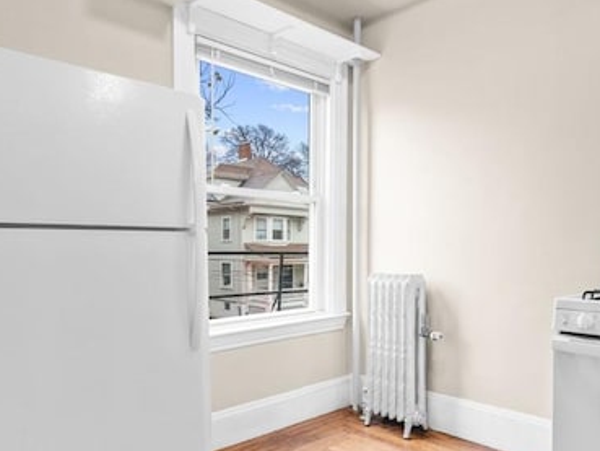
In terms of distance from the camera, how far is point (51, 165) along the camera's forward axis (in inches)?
61.5

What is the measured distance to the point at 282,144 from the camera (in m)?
3.19

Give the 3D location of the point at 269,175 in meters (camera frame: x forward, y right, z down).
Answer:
(3.11, -0.17, -0.30)

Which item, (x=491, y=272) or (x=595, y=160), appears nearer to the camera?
(x=595, y=160)

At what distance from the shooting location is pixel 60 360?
1562mm

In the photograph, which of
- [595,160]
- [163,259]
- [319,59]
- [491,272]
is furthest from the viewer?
[319,59]

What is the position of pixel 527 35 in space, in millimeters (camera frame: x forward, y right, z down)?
(2424, 1139, -953)

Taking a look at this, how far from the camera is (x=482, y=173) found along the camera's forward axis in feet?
8.55

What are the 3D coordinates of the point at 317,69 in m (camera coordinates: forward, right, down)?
(3.19, 0.13, -0.96)

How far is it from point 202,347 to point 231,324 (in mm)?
1057

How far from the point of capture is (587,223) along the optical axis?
2166mm

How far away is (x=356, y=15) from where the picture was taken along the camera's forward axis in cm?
324

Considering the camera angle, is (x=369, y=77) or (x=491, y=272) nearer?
(x=491, y=272)

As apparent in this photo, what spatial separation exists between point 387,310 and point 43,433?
5.85 ft

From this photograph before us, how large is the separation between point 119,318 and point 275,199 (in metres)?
1.52

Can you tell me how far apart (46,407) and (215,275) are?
1.43m

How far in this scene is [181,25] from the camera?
2617 mm

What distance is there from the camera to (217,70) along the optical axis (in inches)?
114

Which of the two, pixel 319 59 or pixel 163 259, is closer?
pixel 163 259

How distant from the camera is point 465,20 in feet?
8.88

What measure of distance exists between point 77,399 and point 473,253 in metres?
1.92

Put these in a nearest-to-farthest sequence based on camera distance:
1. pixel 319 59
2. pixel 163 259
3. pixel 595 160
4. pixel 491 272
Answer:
pixel 163 259
pixel 595 160
pixel 491 272
pixel 319 59

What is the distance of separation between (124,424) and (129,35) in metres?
1.69
